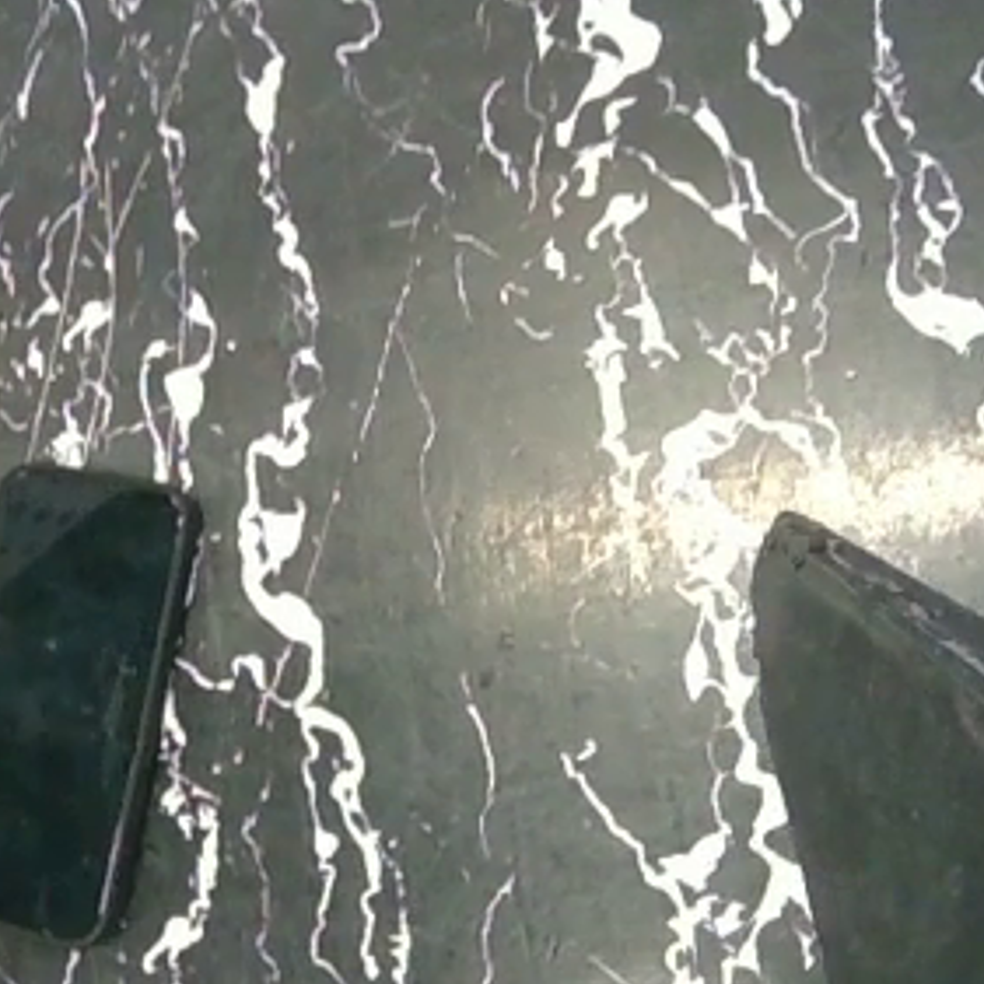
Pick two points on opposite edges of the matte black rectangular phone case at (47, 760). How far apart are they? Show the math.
True span ~ 14.6 cm
Endpoints: (16, 921), (103, 474)
Span in pixels = sqrt((103 - 16)**2 + (921 - 474)**2) = 455 px
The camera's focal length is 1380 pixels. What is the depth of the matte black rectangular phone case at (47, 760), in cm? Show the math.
Depth = focal length * true span / span in pixels = 1380 * 14.6 / 455 = 44.3 cm
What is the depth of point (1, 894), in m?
0.440
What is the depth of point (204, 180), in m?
0.493
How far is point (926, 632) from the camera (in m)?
0.108
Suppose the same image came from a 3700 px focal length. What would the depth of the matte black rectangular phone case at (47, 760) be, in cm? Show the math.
Depth = focal length * true span / span in pixels = 3700 * 14.6 / 455 = 118.7 cm
